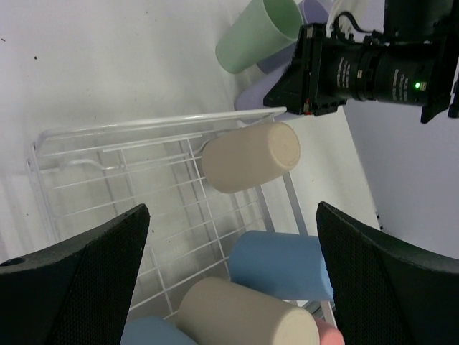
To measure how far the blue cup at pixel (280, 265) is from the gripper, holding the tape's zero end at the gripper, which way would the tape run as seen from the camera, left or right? right
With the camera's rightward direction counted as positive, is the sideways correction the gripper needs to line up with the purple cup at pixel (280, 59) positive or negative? positive
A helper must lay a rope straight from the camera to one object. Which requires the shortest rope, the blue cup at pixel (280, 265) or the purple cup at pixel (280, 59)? the blue cup
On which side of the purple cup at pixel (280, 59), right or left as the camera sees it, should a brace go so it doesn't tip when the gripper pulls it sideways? left
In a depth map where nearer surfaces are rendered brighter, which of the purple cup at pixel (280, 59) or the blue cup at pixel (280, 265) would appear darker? the purple cup
